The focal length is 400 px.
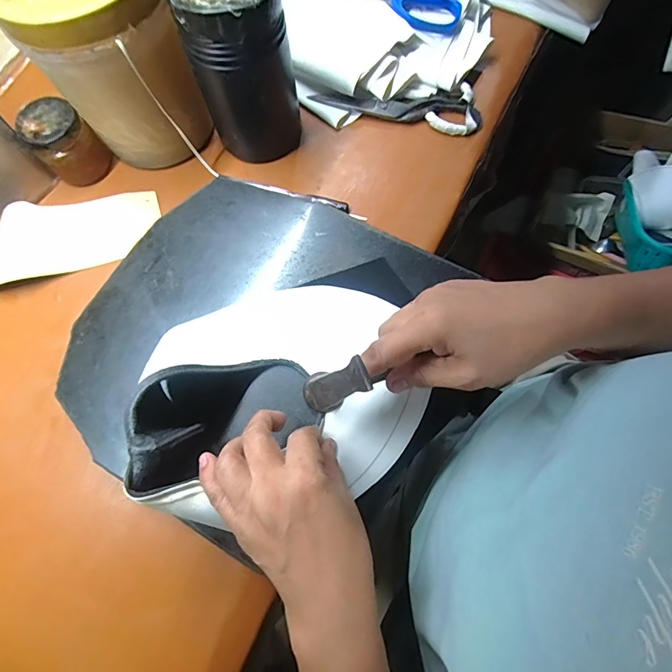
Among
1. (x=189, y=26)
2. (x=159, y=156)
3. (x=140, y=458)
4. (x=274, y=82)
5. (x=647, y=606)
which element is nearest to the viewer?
(x=647, y=606)

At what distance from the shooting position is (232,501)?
268 mm

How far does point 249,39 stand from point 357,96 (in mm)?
163

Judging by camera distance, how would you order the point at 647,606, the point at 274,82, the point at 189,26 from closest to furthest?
the point at 647,606 → the point at 189,26 → the point at 274,82

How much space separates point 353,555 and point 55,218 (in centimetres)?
42.6

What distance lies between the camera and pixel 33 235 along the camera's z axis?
16.12 inches

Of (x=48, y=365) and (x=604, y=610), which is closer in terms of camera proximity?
(x=604, y=610)

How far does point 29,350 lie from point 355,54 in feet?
1.594

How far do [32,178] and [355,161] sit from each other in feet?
1.122

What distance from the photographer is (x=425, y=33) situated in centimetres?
44.7

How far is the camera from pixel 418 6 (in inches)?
17.67

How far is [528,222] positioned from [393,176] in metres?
0.451

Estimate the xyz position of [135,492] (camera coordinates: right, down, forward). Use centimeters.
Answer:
(-13.1, 10.2, 26.4)

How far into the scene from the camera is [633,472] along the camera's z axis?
21.8 centimetres

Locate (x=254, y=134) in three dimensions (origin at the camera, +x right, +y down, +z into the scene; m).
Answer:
(-0.085, -0.209, 0.419)

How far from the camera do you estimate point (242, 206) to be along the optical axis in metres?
0.413

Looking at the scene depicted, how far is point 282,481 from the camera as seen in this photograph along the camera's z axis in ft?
0.851

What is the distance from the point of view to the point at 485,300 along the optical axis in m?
0.260

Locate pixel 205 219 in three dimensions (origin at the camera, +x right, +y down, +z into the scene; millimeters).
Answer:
(-132, -118, 409)

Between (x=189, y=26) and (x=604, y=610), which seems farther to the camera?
(x=189, y=26)

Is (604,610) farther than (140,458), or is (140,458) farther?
(140,458)

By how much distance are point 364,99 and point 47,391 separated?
44.9 centimetres

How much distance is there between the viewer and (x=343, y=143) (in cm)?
45.4
